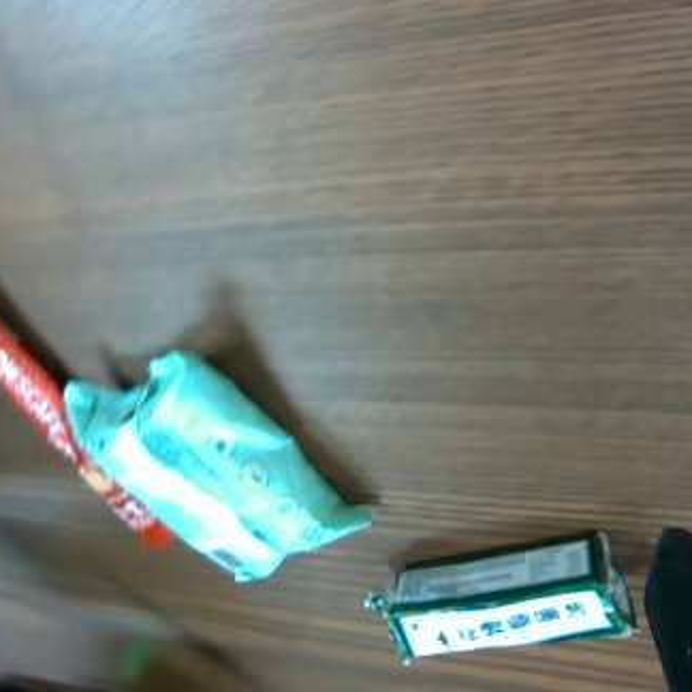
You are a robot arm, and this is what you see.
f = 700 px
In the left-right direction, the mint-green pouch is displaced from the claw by 4.4 cm to the left.
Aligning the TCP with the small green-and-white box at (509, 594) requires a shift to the right.
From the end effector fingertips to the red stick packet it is 25.1 cm.
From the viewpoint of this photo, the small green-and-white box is 27.1 cm away.
